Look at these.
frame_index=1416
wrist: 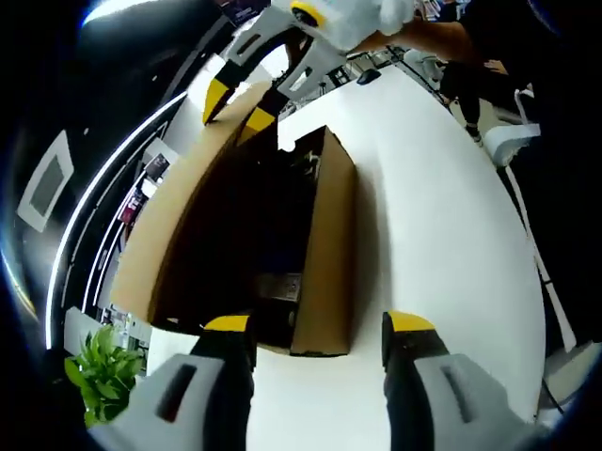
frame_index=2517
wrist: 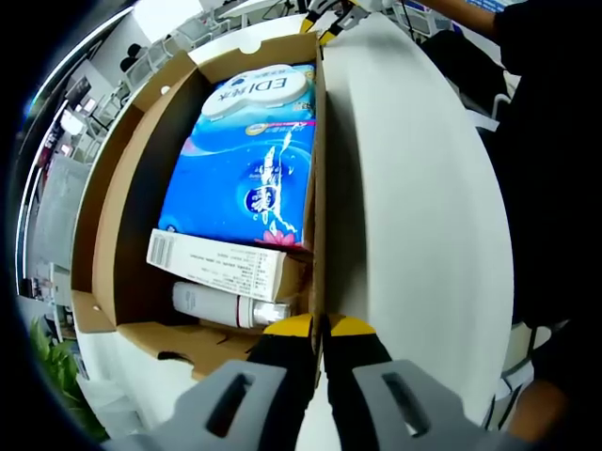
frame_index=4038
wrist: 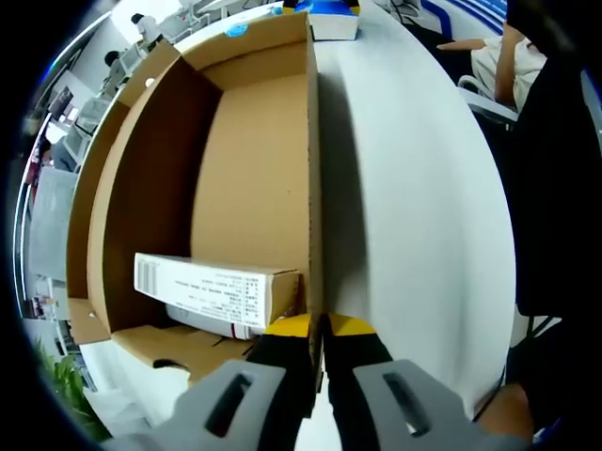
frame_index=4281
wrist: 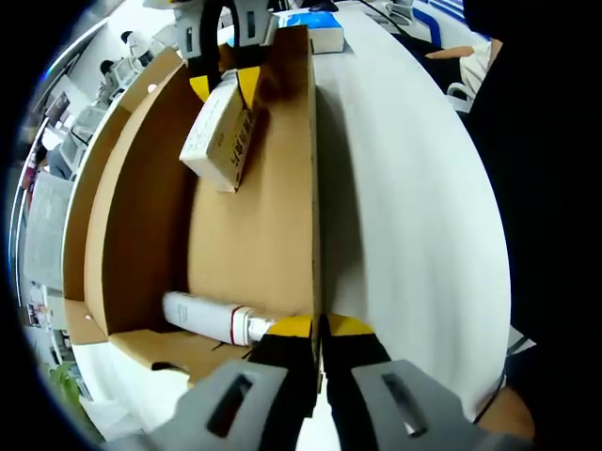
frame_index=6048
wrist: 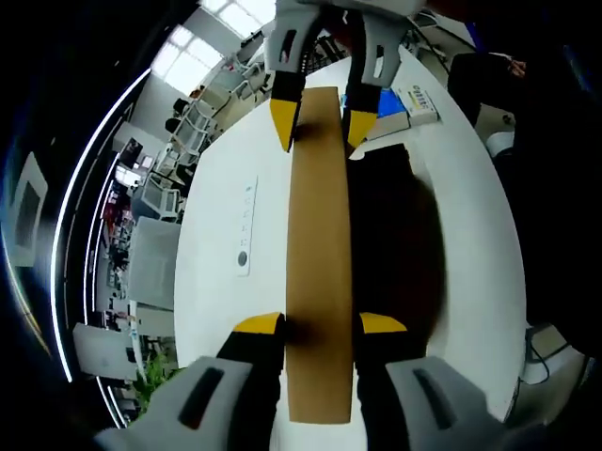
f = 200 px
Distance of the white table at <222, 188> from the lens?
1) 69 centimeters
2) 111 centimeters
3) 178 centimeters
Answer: 1
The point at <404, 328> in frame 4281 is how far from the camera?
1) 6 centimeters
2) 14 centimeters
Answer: 2
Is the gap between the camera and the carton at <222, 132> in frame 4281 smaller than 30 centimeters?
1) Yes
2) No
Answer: 1
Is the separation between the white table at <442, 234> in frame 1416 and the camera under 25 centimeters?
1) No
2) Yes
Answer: 2
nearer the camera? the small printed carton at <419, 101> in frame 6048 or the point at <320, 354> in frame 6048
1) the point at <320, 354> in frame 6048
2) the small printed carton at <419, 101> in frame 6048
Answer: 1
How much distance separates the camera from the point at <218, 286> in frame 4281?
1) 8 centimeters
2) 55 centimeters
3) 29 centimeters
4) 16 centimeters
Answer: 4
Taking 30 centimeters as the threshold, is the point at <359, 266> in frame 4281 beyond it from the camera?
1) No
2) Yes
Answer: 1
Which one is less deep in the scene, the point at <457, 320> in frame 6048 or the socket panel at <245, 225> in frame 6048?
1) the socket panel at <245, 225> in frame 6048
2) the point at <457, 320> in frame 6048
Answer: 2
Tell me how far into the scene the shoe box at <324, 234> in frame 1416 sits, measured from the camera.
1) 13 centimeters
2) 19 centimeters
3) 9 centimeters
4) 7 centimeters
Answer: 2
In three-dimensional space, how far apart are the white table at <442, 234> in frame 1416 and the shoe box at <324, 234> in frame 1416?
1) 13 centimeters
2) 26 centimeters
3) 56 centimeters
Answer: 1
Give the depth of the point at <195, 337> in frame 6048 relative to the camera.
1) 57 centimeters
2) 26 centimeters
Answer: 1
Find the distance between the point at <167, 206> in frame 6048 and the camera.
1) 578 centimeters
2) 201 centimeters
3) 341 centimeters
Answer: 2
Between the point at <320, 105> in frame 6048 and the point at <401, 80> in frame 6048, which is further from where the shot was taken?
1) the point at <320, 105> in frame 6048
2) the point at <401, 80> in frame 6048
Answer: 2
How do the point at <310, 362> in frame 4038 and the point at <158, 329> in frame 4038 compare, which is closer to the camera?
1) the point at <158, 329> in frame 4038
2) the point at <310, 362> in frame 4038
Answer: 2
